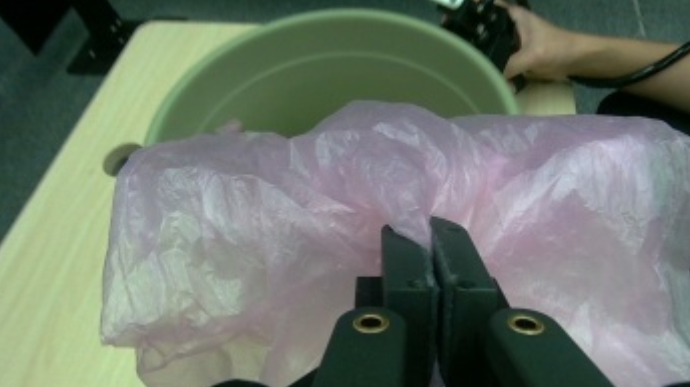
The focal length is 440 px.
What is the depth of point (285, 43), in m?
0.306
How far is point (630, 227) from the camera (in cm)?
13.4
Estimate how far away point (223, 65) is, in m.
0.293
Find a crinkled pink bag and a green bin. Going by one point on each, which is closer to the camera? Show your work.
Crinkled pink bag: at (287, 213), depth ≈ 12.4 cm
Green bin: at (337, 67), depth ≈ 32.4 cm
Depths: 12.4 < 32.4
Answer: crinkled pink bag
